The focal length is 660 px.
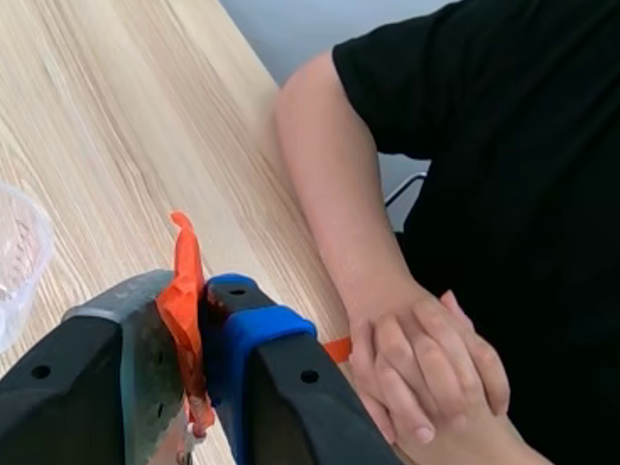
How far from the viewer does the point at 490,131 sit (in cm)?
59.3

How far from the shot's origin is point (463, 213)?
62.6cm

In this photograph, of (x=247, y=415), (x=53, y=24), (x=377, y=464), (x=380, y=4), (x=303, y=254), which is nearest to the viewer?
(x=377, y=464)

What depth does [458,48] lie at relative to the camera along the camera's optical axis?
59.7 cm

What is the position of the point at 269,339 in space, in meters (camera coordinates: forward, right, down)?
(0.100, -0.006, 0.016)

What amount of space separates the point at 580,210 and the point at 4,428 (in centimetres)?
54.7

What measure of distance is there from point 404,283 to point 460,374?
108 mm

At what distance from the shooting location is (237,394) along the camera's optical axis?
10.4 cm

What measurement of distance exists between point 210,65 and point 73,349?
0.667 meters

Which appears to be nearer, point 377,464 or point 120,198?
point 377,464

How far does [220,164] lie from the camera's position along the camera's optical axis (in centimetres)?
62.5

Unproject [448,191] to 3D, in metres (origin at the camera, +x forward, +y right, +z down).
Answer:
(0.640, 0.129, -0.037)

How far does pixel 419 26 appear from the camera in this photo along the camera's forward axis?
0.629 m

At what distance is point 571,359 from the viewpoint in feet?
1.919

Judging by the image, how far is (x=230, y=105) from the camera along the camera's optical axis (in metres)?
0.692

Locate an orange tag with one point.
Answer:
(183, 262)

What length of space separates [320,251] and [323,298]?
0.149 feet

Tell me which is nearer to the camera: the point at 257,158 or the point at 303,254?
the point at 303,254
